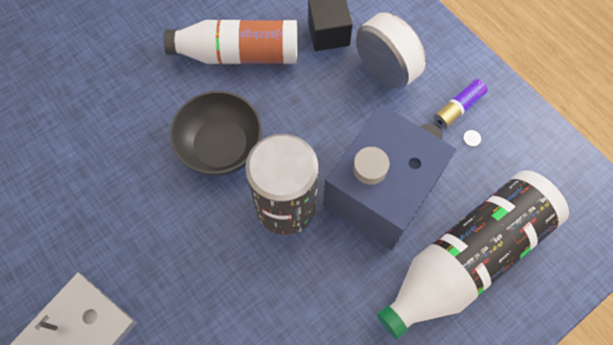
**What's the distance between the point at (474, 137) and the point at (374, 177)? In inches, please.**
Roughly 7.1 inches.

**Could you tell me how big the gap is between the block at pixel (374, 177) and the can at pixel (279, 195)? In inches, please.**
Roughly 0.3 inches.

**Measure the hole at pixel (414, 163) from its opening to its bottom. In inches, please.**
Roughly 0.3 inches.

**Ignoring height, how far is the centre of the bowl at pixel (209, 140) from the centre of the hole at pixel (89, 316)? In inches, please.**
Roughly 9.0 inches.

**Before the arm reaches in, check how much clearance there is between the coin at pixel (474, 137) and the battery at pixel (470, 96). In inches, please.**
Roughly 0.7 inches.

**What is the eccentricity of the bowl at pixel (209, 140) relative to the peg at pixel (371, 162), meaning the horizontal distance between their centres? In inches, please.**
Roughly 6.8 inches.

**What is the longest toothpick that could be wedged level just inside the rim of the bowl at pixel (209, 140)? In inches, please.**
Roughly 3.7 inches.

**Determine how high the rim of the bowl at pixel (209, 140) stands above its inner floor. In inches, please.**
Roughly 1.2 inches.

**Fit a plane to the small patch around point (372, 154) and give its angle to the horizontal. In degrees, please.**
Roughly 0 deg.

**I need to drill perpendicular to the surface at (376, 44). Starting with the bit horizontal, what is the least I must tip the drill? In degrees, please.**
Roughly 0 deg.

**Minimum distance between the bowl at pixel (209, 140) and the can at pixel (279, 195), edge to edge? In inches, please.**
Roughly 0.9 inches.

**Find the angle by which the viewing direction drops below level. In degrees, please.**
Roughly 68 deg.

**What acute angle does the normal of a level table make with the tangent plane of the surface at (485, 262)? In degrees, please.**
Roughly 67 deg.

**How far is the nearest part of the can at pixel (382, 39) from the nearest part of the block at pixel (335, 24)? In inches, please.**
Roughly 0.5 inches.

